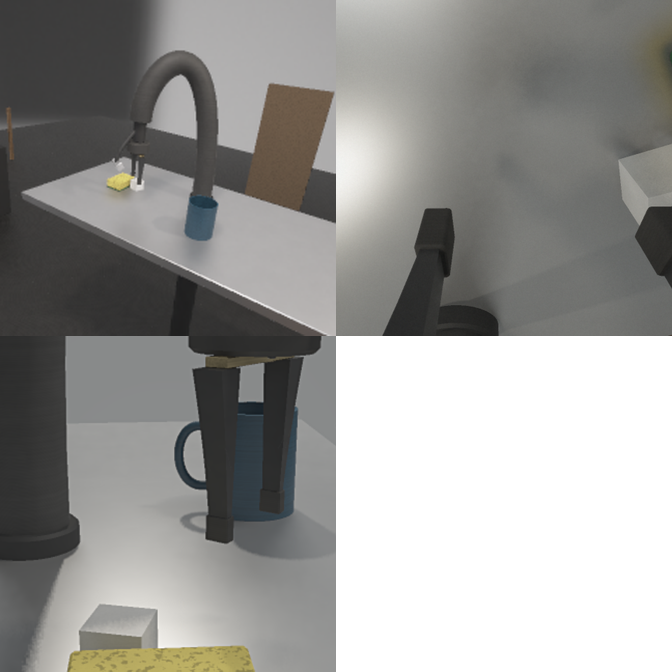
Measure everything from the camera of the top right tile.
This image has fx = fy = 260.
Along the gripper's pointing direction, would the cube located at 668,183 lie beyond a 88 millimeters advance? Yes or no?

No

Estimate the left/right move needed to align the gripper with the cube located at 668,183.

7.6 centimeters to the right

